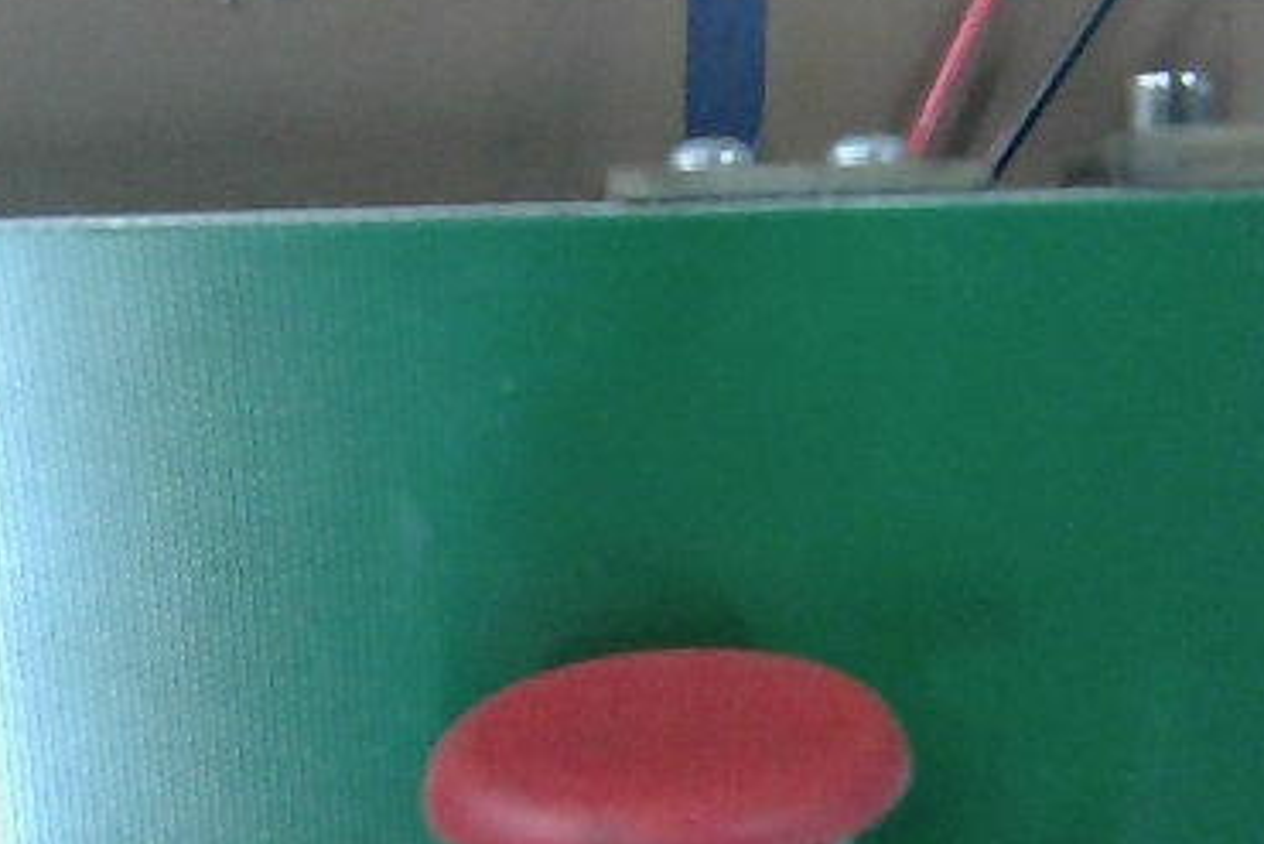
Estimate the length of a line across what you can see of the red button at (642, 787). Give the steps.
True size ~ 4.0 cm
Opposite edges: (428, 787), (907, 787)
Size in pixels = 907 - 428 = 479 px
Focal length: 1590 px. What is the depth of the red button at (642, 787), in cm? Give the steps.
Depth = focal length * true size / size in pixels = 1590 * 4.0 / 479 = 13.3 cm
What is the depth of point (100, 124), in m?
0.211
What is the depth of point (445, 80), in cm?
20.8
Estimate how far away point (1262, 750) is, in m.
0.148
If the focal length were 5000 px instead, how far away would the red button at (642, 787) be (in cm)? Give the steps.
Depth = focal length * true size / size in pixels = 5000 * 4.0 / 479 = 41.8 cm
